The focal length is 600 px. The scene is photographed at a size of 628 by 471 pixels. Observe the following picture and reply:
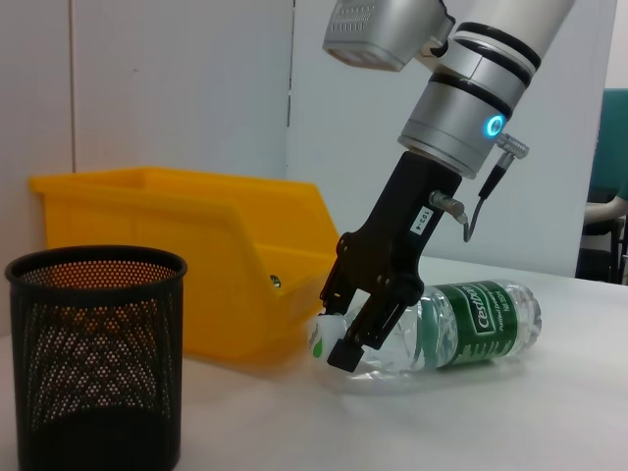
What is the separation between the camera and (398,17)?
0.33m

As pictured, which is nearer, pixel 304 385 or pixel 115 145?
pixel 304 385

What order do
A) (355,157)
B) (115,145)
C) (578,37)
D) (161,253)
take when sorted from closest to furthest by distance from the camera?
(161,253), (115,145), (578,37), (355,157)

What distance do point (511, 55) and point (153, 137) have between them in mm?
368

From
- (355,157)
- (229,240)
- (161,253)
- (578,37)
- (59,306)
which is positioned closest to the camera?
(59,306)

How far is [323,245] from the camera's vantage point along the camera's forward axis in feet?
1.70

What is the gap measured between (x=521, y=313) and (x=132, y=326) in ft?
0.98

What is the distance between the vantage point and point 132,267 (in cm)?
33.1

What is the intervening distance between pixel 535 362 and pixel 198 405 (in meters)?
0.27

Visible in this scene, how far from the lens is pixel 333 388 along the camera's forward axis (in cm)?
41.0

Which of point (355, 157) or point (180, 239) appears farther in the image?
point (355, 157)

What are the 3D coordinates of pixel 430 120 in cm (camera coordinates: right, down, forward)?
(7.3, -7.0, 35.4)

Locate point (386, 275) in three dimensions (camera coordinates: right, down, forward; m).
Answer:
(0.047, 0.022, 0.359)

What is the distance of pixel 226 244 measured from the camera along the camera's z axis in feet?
1.32

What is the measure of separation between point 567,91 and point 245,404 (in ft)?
1.85

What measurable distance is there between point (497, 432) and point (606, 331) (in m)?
0.25

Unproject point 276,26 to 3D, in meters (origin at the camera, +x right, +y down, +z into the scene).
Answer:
(-0.040, -0.276, 0.785)

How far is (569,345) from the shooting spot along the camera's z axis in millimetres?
513

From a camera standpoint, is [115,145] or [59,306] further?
[115,145]

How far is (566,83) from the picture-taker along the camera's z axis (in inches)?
28.32

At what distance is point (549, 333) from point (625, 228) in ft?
6.56

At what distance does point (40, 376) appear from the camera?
267 millimetres

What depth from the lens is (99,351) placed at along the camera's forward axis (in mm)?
265
